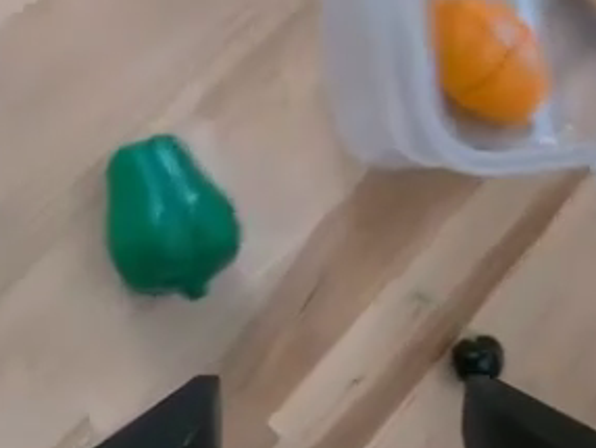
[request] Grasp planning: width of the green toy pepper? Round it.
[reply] It's about 4 cm across.
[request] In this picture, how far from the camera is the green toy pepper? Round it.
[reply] About 23 cm from the camera.
